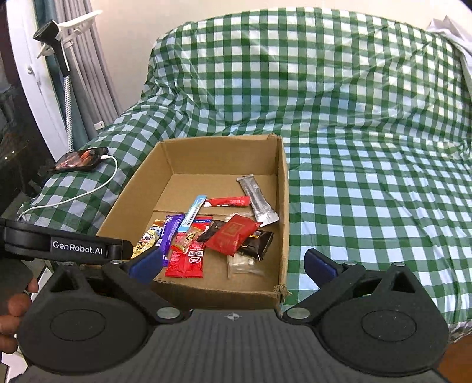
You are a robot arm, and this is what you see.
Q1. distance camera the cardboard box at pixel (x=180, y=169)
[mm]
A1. Roughly 549 mm from the viewpoint.

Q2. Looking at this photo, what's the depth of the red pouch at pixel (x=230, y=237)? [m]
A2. Somewhere near 0.319 m.

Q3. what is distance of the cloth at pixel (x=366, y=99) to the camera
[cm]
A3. Looks like 57.9 cm.

